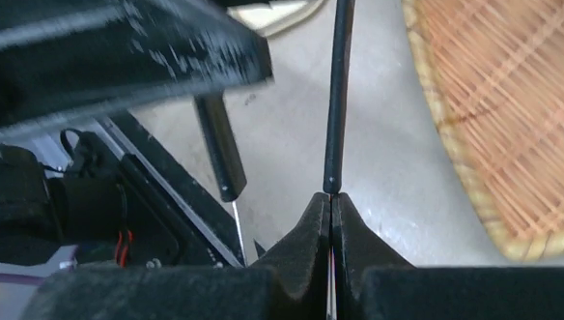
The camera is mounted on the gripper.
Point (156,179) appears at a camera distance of 43.1 cm.
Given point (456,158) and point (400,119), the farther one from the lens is point (400,119).
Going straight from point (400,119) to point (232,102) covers 15.6 cm.
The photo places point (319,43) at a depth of 31.7 cm.
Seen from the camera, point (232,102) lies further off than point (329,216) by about 25.2 cm.
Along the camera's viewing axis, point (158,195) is 41.7 cm out.
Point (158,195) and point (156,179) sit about 2.1 cm from each other.
